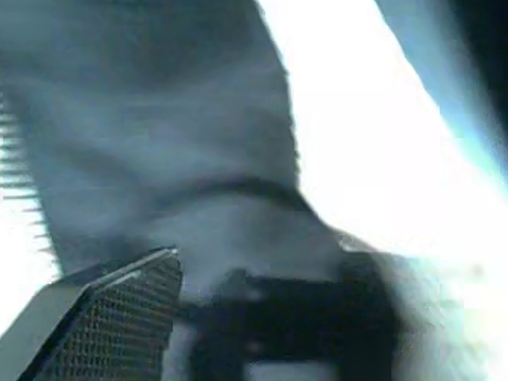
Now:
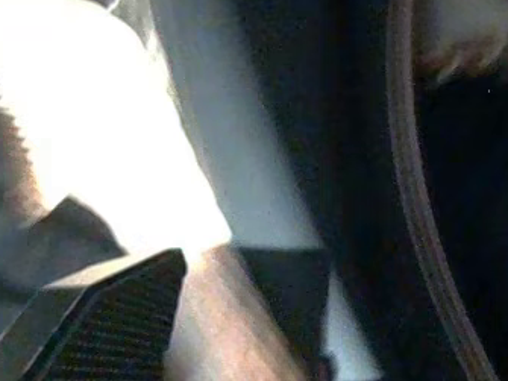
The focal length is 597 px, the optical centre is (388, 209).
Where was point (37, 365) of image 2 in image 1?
on the gripper
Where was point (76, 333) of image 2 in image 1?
on the gripper
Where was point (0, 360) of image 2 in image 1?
on the gripper
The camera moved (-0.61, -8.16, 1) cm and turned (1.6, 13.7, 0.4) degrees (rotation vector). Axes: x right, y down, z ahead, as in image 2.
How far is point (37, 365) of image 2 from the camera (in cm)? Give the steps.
Same point in image 1: it moves with the camera, so can't triangulate
Depth ≈ 6.5 cm
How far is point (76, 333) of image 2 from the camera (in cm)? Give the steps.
Same point in image 1: it moves with the camera, so can't triangulate
Depth ≈ 7.1 cm
